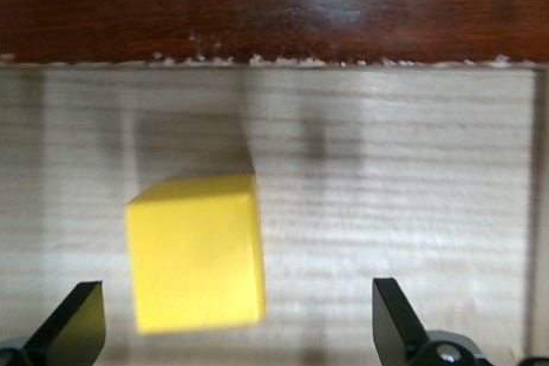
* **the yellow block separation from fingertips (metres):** 0.022
